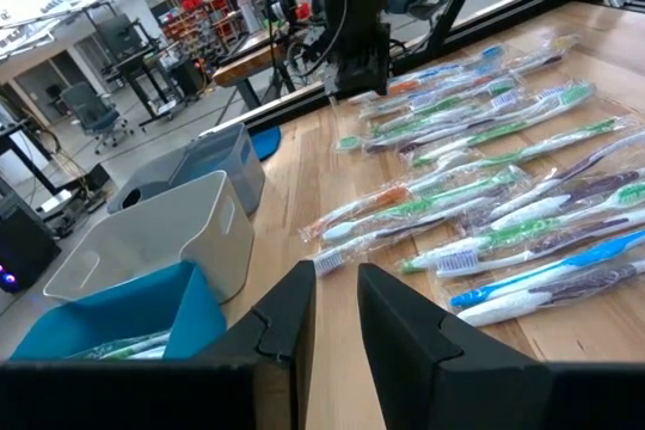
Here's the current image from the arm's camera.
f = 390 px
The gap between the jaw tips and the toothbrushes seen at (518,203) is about 264 mm.
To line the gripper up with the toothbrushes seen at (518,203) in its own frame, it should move 162 mm to the right and 40 mm down.
